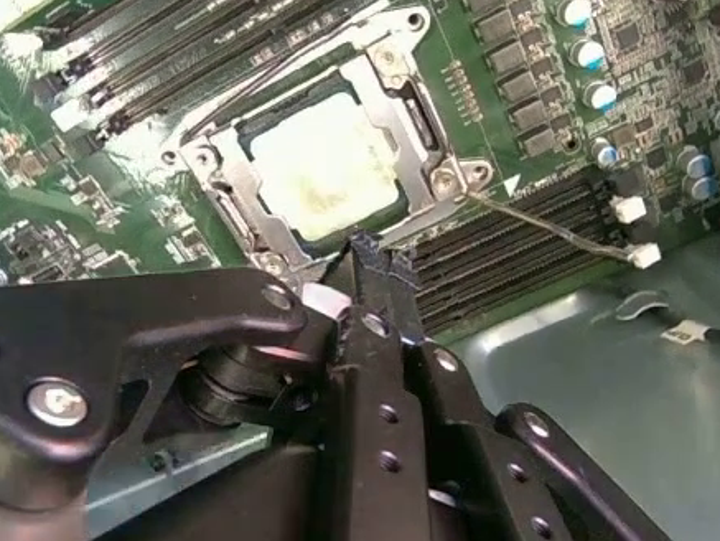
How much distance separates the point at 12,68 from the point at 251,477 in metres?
0.19

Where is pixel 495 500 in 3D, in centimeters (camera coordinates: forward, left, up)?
(8.4, -1.8, -3.0)

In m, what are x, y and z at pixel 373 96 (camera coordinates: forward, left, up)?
(0.215, -0.004, 0.056)

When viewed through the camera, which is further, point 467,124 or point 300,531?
point 467,124

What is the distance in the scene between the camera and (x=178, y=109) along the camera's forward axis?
0.22 metres

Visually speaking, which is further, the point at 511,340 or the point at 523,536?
the point at 511,340

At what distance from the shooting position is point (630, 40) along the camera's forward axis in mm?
218

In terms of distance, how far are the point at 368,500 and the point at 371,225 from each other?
6.72 inches

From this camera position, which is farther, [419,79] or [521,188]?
[521,188]

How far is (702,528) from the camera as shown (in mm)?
164

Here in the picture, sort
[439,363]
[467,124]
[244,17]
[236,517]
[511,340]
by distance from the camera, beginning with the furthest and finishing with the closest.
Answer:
[511,340], [467,124], [244,17], [439,363], [236,517]

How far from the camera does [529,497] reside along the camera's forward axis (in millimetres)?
87

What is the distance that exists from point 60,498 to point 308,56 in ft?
0.58

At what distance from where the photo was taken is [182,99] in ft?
0.72

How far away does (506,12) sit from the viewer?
207mm

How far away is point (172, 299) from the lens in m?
0.10

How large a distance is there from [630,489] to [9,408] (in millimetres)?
171

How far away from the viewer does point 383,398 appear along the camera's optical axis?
3.74 inches

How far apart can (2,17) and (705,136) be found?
237 millimetres

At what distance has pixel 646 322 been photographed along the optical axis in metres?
0.24

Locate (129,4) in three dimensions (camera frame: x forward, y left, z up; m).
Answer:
(0.202, 0.071, 0.082)

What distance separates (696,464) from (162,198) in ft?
0.62

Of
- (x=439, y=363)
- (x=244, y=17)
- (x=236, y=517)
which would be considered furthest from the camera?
(x=244, y=17)
